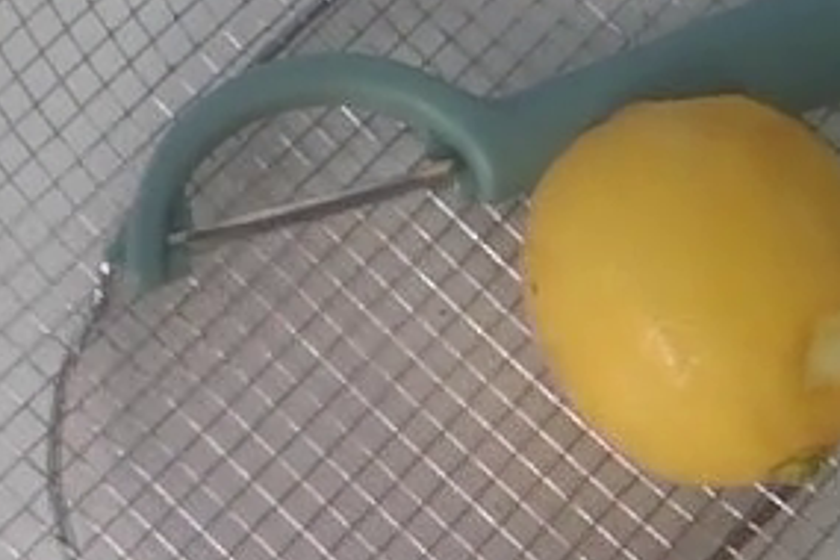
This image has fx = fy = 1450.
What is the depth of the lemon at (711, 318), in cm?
23.7
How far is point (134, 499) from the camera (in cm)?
26.2
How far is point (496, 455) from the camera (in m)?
0.268
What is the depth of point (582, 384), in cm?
24.0
